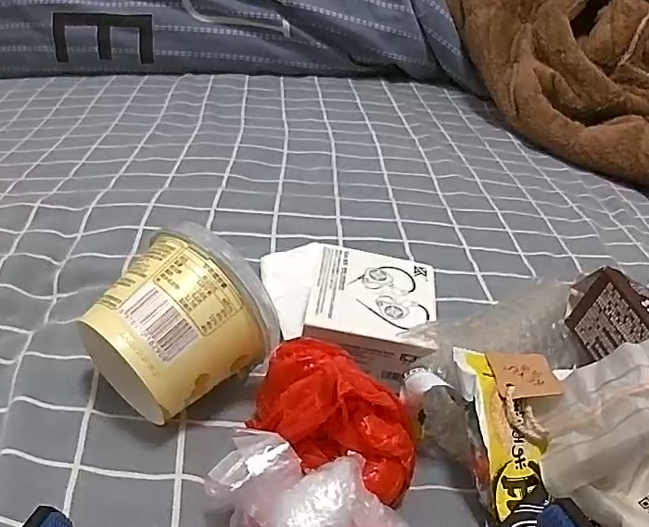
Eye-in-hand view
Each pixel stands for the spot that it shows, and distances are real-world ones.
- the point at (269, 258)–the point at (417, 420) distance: 168 mm.
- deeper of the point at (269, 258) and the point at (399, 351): The point at (269, 258).
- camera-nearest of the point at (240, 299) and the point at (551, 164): The point at (240, 299).
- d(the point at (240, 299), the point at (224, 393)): 63 mm.
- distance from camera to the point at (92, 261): 377 mm.
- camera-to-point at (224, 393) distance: 291 mm.
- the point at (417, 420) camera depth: 256 mm.
